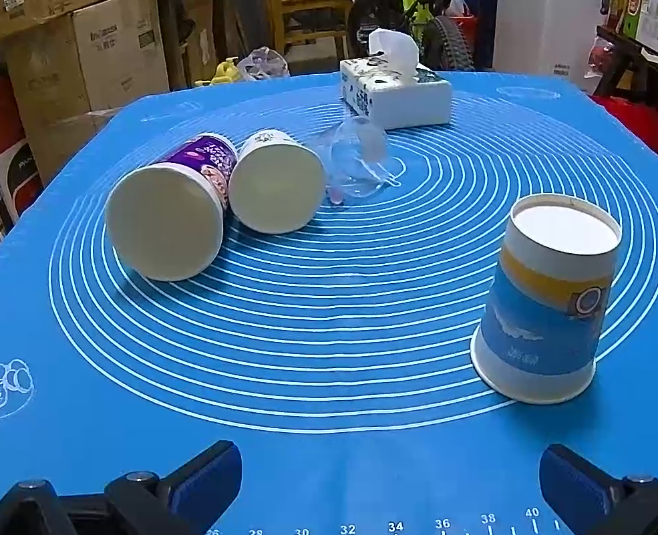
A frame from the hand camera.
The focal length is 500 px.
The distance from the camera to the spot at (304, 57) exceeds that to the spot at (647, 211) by 2.21 m.
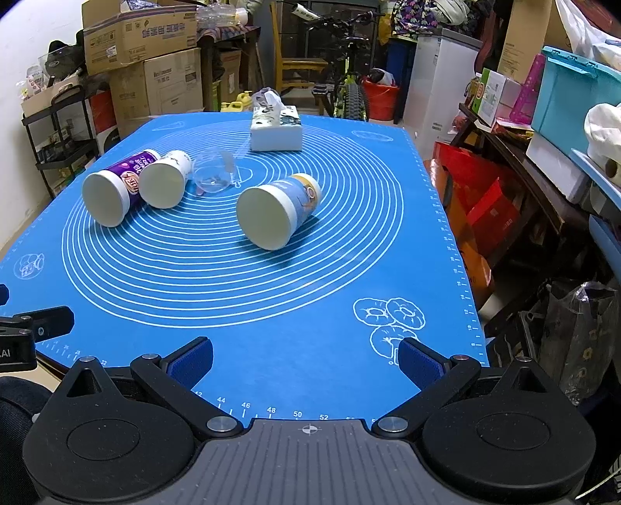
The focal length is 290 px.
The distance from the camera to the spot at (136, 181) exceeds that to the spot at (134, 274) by 0.05 m.
